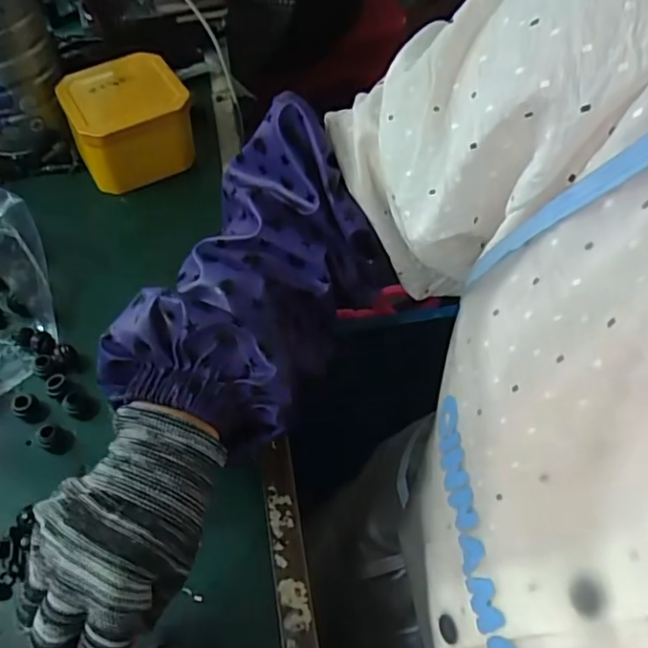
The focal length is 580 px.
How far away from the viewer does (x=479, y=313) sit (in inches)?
10.30

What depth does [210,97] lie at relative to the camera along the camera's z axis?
0.602 meters

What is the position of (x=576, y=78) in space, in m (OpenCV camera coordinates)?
(0.078, -0.077, 0.208)

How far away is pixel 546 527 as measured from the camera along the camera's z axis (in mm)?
213

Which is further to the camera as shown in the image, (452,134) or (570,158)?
(452,134)

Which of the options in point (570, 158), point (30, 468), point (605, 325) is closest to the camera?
point (605, 325)

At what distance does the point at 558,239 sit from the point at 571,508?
95 millimetres

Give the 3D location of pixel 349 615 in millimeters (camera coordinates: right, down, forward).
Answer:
(19, 241, 472)

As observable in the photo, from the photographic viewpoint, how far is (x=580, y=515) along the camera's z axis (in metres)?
0.204

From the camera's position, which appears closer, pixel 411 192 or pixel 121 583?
pixel 121 583

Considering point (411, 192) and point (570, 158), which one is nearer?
point (570, 158)

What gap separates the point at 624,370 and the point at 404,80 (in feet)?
0.511

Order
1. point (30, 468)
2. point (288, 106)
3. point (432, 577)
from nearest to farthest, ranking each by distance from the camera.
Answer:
point (432, 577), point (288, 106), point (30, 468)

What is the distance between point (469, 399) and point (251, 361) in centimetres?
9.9

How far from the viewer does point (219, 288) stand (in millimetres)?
293

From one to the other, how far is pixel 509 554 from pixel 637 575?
46mm

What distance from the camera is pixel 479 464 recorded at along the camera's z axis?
241mm

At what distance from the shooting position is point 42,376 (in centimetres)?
39.2

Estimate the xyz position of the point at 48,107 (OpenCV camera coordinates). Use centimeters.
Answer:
(-25.9, -20.0, 53.0)

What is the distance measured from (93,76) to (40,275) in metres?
0.204

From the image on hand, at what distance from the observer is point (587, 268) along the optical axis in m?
0.220

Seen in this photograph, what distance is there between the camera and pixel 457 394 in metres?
0.266

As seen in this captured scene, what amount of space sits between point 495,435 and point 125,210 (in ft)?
1.289
